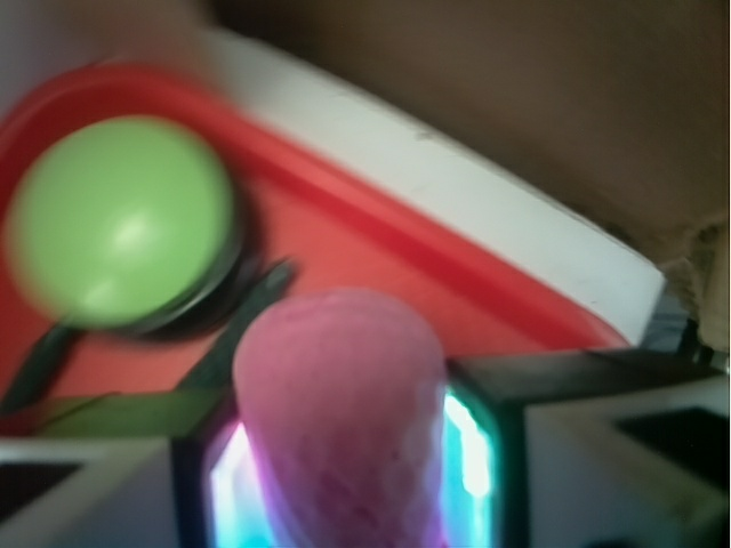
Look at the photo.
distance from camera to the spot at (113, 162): 114 millimeters
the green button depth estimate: 111 millimeters
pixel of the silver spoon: no silver spoon in view
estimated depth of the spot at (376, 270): 150 millimeters
